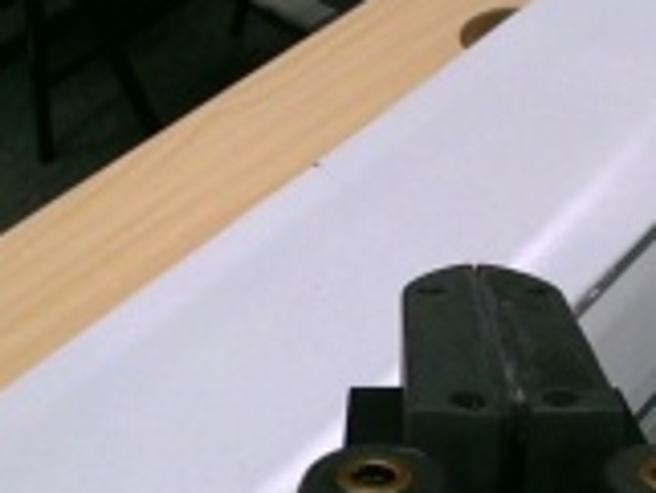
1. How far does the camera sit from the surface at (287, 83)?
463 mm
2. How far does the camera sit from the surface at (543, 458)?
77 mm
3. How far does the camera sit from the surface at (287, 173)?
415 mm
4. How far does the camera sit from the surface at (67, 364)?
326 mm
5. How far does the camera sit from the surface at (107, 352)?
327 mm
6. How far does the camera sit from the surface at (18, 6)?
1885 mm
